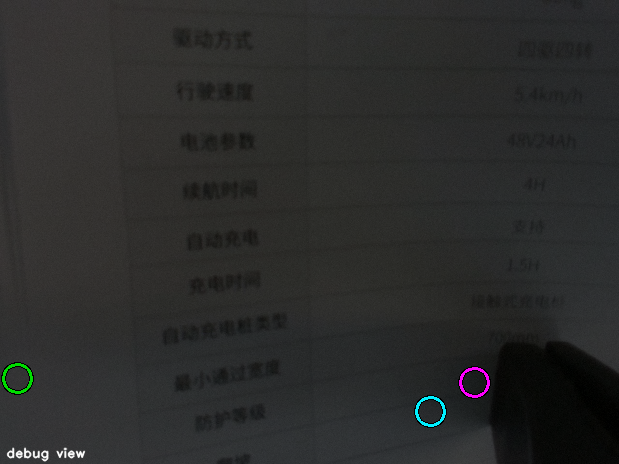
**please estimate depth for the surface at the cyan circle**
0.121 m

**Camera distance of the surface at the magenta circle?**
0.119 m

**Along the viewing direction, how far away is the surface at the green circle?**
0.105 m

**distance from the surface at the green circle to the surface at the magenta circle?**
0.087 m

